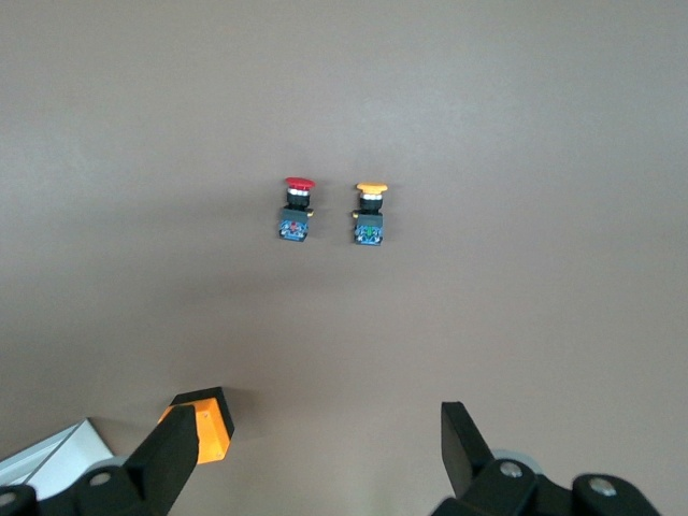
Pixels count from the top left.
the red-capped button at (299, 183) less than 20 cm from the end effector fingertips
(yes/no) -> No.
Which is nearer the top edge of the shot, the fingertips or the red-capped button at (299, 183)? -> The red-capped button at (299, 183).
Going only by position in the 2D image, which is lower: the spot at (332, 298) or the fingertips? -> The fingertips.
